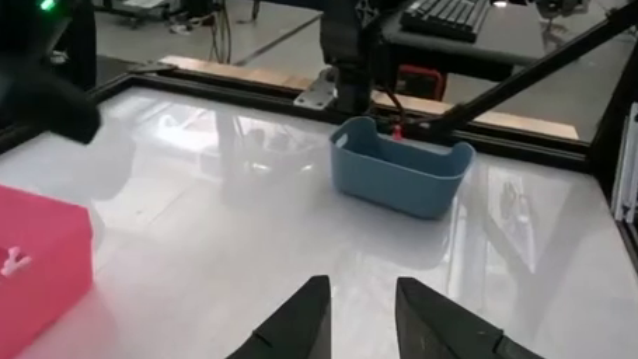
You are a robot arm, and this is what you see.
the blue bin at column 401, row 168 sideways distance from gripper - right 68 millimetres
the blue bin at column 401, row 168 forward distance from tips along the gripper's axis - 359 millimetres
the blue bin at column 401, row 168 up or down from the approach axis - down
